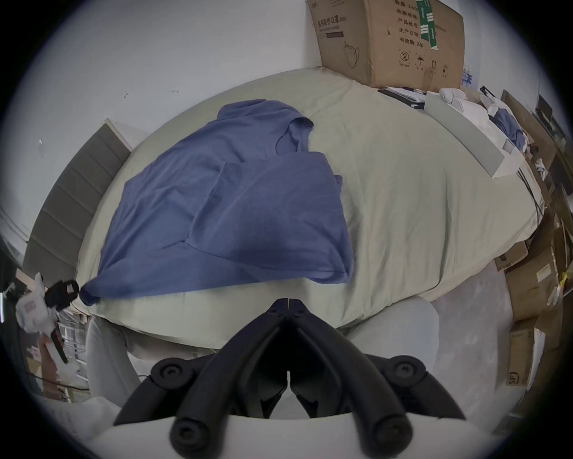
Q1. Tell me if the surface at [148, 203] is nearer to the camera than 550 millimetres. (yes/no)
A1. Yes

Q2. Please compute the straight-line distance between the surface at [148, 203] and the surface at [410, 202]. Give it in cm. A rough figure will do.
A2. 49 centimetres

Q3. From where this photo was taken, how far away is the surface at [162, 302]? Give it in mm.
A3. 195 millimetres

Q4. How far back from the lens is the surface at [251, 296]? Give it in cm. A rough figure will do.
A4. 18 centimetres

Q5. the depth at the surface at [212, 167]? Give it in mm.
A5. 302 millimetres

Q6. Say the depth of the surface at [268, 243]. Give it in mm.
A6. 180 millimetres

